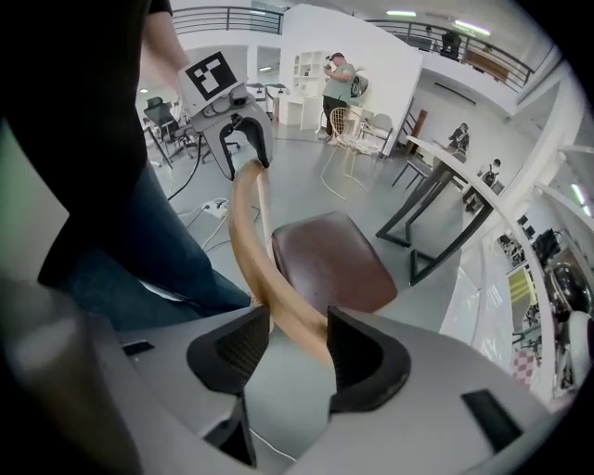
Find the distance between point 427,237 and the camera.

1114 millimetres

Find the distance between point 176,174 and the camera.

1366 millimetres

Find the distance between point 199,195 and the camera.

1155 millimetres

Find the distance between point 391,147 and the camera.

2066 millimetres

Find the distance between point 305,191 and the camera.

1333 millimetres

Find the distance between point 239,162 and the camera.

1563 millimetres

